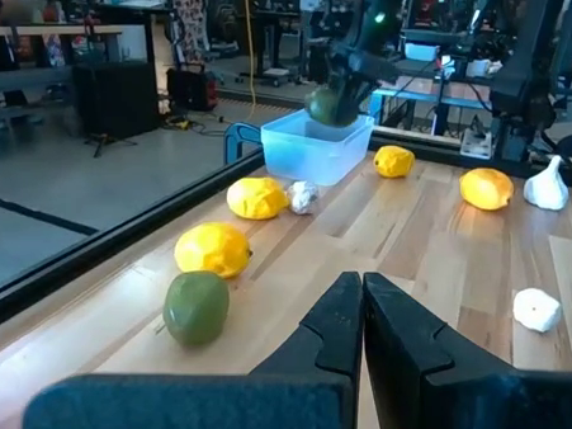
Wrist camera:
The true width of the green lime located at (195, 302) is 1.7 in.
